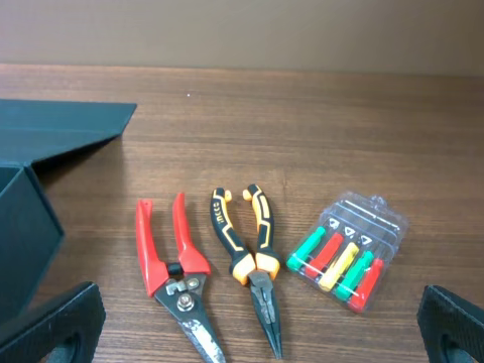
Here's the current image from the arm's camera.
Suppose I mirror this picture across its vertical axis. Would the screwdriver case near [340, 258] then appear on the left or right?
Left.
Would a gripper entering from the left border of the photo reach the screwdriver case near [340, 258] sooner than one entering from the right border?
No.
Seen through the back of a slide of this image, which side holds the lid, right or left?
Right.
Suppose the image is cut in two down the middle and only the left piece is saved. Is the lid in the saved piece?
Yes.
